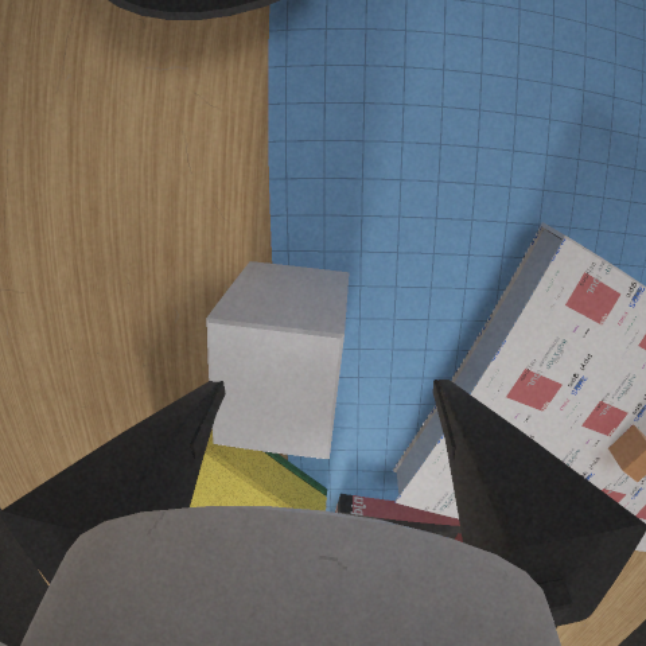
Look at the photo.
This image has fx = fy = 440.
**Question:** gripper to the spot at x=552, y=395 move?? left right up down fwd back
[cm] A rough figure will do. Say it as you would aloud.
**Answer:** ten centimetres to the right; five centimetres down; six centimetres forward

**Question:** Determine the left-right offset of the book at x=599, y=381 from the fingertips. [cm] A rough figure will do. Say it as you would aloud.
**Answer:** thirteen centimetres to the right

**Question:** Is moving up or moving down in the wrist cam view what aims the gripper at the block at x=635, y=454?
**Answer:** down

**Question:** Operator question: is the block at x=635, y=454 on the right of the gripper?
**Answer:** yes

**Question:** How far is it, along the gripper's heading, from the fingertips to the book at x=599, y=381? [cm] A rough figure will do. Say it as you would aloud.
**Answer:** six centimetres

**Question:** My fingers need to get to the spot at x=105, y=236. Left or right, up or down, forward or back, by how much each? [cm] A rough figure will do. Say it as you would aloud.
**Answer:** twelve centimetres to the left; three centimetres up; nine centimetres forward

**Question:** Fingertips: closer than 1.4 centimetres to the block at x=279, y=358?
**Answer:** no

